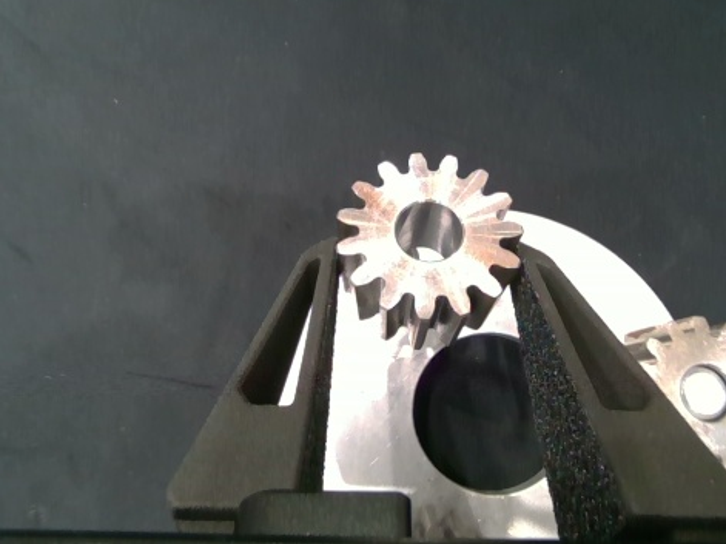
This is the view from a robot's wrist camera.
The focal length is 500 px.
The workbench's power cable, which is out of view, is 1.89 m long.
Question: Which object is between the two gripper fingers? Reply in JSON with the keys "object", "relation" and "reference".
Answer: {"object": "metal gear", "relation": "between", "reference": "gripper fingers"}

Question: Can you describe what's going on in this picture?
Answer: A dark two-fingered gripper is positioned around a shiny toothed metal gear, above a round silver plate with a large hole in it. Another gear is partly visible at the right edge. Everything sits against a plain dark surface.

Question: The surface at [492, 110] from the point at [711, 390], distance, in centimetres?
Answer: 12.2

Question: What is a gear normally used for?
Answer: A gear is used to pass turning motion and force from one rotating part to another.

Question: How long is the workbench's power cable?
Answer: The workbench's power cable is 1.89 m long.

